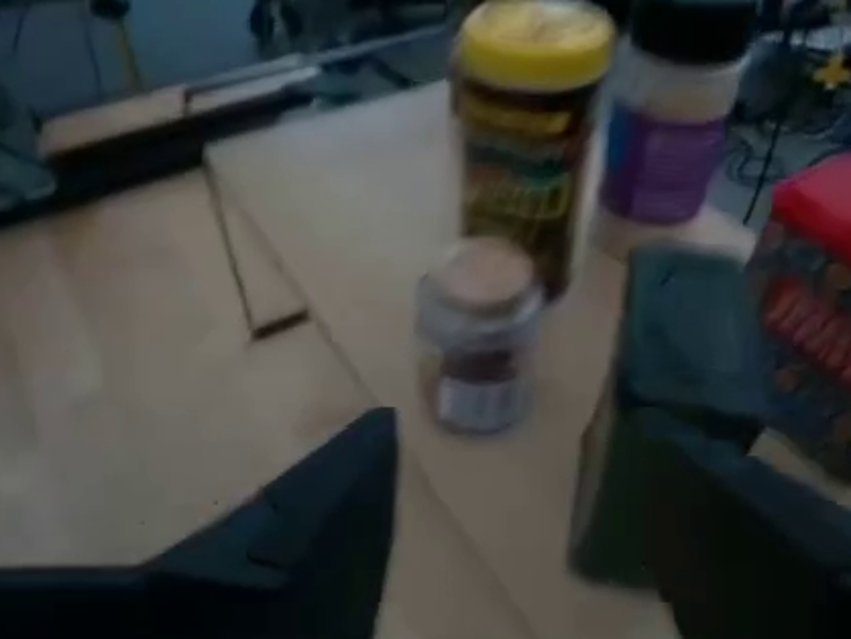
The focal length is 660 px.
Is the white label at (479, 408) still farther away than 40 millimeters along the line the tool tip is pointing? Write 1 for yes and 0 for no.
1
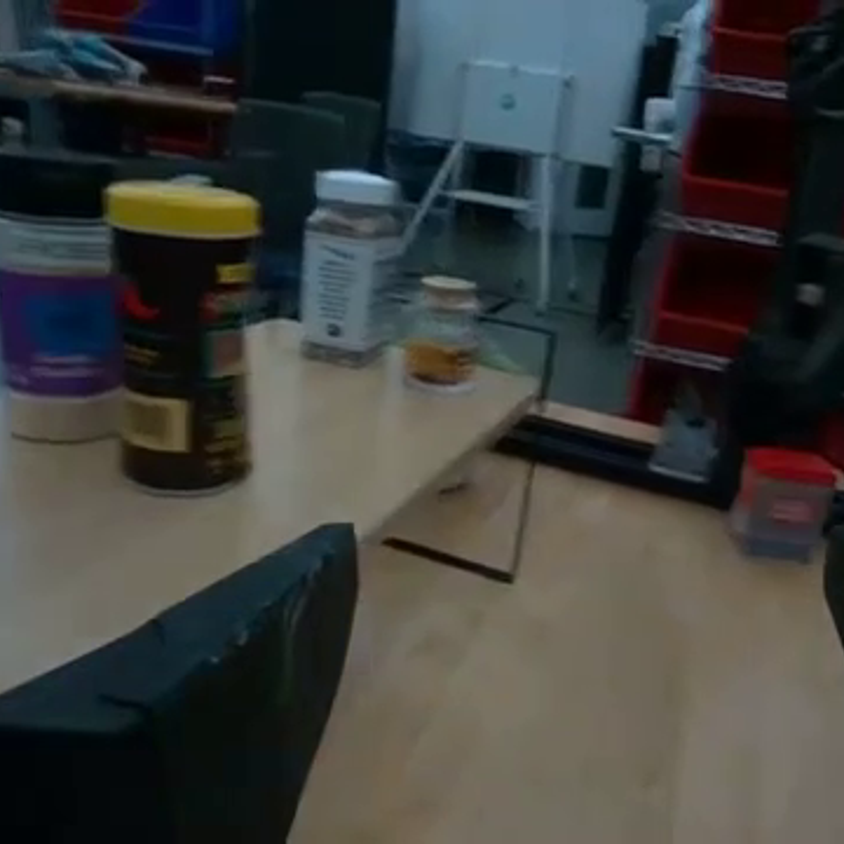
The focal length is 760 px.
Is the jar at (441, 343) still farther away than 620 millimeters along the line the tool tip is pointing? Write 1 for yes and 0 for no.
0
